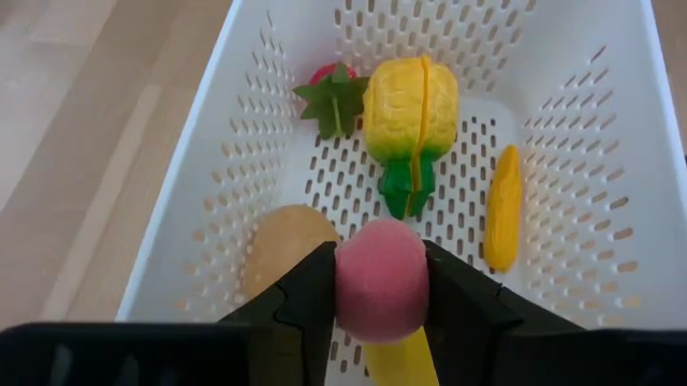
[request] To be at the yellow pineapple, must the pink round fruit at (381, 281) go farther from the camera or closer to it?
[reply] farther
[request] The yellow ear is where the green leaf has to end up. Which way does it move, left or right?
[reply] right
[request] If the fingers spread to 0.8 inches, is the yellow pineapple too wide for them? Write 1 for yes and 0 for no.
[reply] 1
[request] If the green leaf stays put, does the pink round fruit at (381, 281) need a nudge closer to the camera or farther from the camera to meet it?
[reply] farther
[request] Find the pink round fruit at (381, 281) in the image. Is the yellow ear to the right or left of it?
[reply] right
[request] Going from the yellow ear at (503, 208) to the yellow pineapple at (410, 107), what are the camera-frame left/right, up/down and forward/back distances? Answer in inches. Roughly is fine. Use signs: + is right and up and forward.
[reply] -2, +2, -1
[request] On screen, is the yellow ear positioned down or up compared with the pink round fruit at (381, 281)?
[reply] up
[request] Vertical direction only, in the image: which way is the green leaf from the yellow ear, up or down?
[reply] up
